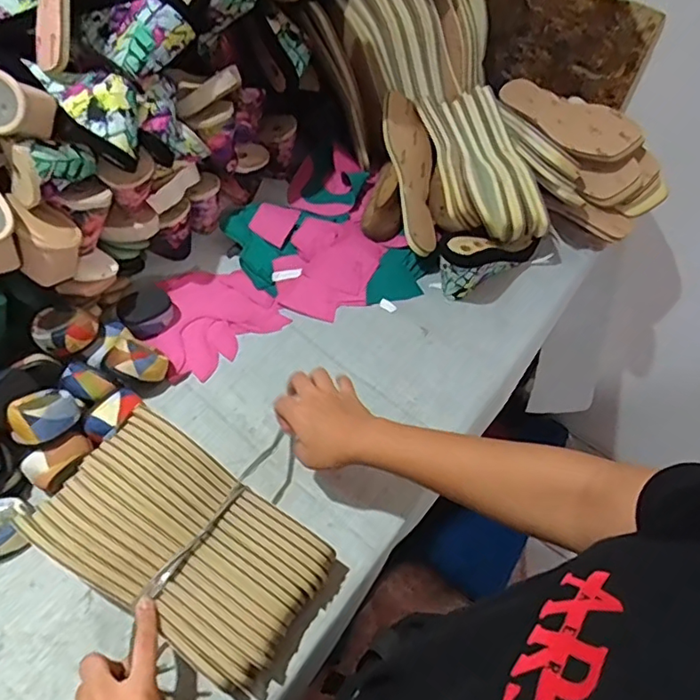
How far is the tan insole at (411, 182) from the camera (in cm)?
79.6
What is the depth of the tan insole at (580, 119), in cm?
81.7
